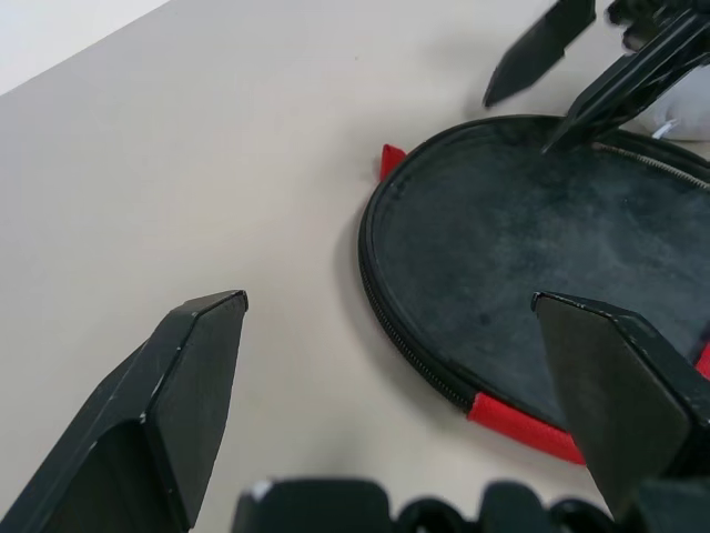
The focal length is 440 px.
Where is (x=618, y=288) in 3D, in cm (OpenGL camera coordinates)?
(11.5, -0.9, -18.8)

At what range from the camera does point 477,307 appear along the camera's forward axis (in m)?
0.182

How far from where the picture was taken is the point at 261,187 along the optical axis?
23.6 cm

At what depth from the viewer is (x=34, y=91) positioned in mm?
323

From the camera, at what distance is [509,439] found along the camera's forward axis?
5.96 inches

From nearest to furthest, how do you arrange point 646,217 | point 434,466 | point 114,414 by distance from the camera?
point 114,414 < point 434,466 < point 646,217

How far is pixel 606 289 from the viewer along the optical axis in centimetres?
18.8

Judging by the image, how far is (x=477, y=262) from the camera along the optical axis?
0.644ft

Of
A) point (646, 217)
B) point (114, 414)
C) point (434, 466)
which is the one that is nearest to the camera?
point (114, 414)

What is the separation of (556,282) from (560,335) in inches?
4.31

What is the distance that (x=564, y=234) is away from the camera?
207 mm

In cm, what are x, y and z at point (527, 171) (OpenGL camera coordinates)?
(9.1, 5.1, -23.0)

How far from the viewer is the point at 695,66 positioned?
0.577ft

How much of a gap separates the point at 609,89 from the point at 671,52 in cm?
2.4

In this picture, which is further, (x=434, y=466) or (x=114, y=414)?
(x=434, y=466)

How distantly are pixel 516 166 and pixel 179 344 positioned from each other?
0.210 meters

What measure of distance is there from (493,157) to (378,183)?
6.4cm

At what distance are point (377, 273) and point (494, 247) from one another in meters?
0.058

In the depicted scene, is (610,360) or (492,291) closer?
(610,360)

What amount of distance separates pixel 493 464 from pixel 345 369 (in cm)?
6.2

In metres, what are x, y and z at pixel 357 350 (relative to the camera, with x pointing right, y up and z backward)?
(0.001, -0.033, -0.177)

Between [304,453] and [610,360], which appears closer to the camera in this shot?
[610,360]

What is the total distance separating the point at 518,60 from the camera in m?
0.236
